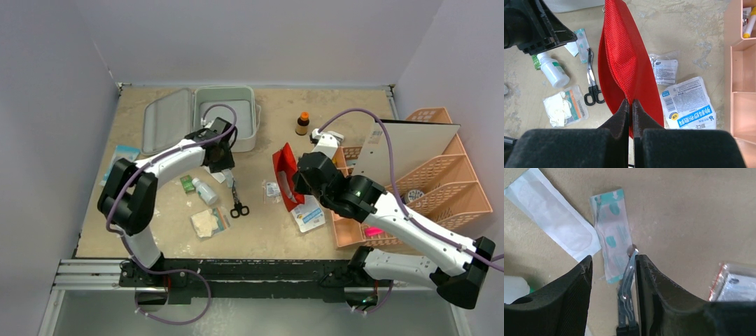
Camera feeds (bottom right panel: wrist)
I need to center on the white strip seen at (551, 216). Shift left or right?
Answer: left
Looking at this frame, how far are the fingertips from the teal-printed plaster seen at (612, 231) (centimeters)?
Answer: roughly 4.2 cm
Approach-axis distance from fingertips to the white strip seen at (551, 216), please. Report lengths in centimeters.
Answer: roughly 3.7 cm
